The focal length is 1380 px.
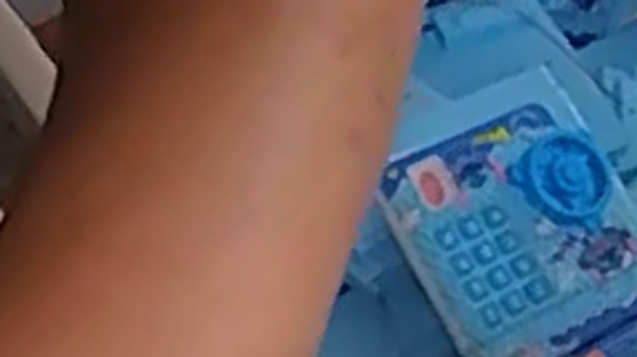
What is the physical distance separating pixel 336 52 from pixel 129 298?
73mm

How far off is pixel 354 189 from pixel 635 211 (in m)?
0.53

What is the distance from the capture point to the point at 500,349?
0.68 meters

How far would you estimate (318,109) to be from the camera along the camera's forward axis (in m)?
0.26

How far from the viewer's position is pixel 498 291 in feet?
2.26

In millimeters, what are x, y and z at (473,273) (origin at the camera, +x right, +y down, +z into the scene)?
(77, 47, 688)

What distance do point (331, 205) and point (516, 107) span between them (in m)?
0.49

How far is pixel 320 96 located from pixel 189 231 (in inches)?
1.77

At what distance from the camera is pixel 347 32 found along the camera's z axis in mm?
273

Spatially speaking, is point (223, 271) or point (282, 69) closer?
point (223, 271)

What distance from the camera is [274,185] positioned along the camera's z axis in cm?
24.6

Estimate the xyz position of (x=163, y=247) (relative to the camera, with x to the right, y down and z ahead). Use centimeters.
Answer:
(-2.5, 1.1, 22.8)

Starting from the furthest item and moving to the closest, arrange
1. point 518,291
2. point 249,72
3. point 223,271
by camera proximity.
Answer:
point 518,291 → point 249,72 → point 223,271

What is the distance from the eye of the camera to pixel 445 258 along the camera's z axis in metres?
0.69

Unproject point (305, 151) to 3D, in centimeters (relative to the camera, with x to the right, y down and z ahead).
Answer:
(-0.2, -0.5, 25.4)

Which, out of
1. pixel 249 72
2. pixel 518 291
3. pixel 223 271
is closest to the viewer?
pixel 223 271

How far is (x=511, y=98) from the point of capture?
2.418 feet

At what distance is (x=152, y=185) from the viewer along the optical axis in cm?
23.4

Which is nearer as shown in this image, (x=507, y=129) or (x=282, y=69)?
(x=282, y=69)

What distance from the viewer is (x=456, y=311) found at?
687mm

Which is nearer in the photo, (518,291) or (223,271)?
(223,271)

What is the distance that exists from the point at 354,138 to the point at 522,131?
470 millimetres
